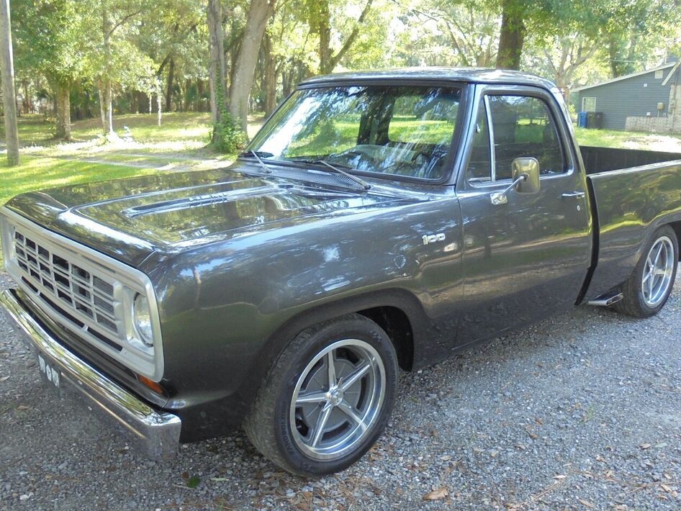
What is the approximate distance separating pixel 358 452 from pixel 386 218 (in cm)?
116

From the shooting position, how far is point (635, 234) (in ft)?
15.4

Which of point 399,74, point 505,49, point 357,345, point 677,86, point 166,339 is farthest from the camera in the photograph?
point 677,86

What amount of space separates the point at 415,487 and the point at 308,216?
4.49 feet

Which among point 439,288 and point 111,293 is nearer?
point 111,293

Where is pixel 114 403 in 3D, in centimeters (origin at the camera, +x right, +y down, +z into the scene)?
(-89, 58, 261)

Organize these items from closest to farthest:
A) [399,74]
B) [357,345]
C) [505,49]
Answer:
[357,345], [399,74], [505,49]

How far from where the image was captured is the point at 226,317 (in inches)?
102

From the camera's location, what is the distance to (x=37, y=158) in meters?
17.1

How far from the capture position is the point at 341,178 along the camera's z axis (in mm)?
3752

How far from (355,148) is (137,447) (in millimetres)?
2148

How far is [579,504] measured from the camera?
9.78ft

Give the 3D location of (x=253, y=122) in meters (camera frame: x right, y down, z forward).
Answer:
(-4.79, -7.29, 36.30)

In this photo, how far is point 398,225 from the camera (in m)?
3.14

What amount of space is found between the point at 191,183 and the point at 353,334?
1491 millimetres

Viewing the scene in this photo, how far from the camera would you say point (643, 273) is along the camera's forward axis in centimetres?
510

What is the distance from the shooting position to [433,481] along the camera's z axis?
3.13 metres

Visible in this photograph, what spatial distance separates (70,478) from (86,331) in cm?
74

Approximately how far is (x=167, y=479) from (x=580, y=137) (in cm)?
2776

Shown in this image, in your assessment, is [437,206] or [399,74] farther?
[399,74]

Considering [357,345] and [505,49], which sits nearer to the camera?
[357,345]

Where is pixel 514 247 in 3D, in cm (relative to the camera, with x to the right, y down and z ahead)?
(99, -5, 372)

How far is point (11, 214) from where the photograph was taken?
3.57 m
